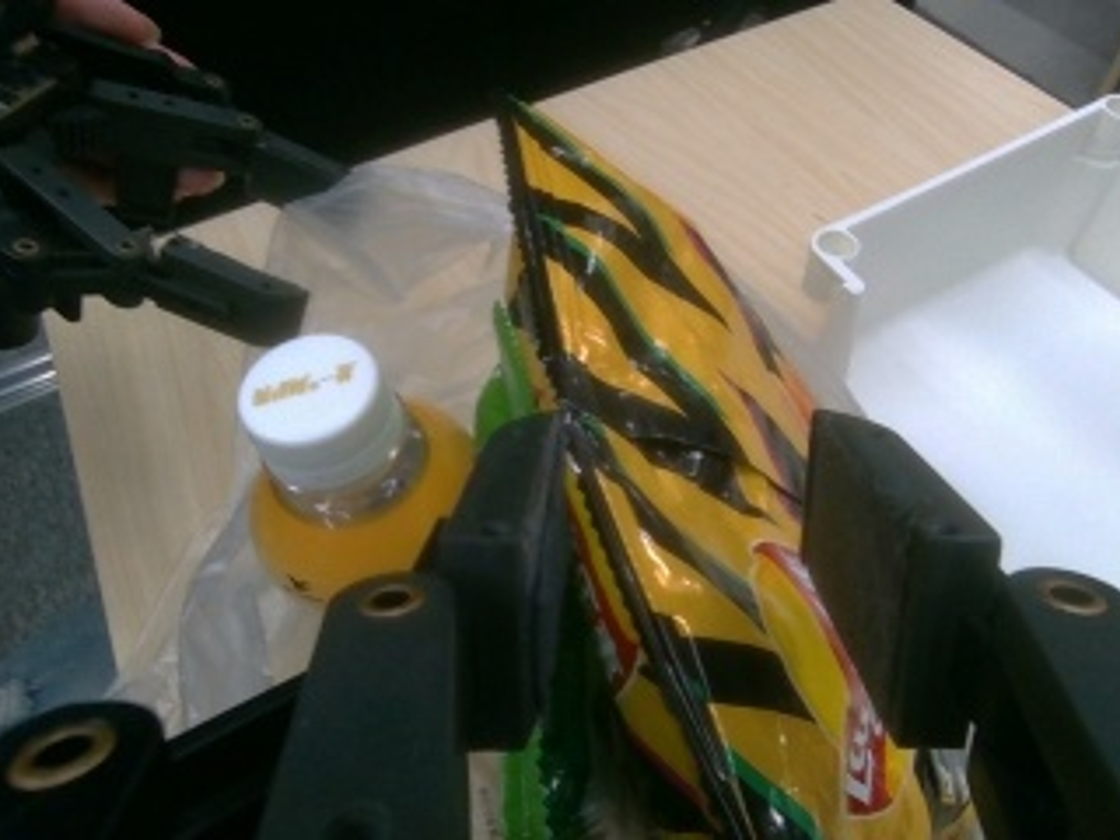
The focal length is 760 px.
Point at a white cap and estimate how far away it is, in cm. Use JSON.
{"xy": [323, 414], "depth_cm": 15.2}
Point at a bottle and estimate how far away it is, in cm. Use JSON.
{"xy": [365, 449], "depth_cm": 16.0}
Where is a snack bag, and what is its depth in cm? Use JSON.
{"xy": [764, 757], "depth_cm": 9.9}
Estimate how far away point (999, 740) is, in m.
0.069
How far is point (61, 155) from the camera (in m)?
0.237
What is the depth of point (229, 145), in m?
0.254
